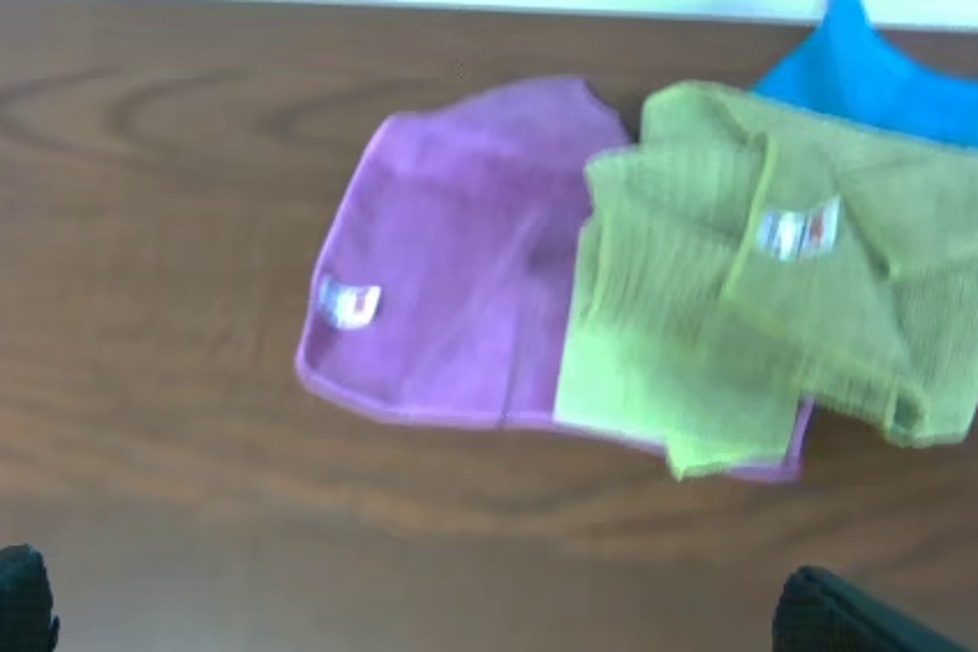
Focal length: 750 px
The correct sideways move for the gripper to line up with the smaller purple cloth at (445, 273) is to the right.
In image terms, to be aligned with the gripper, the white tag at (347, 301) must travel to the right.
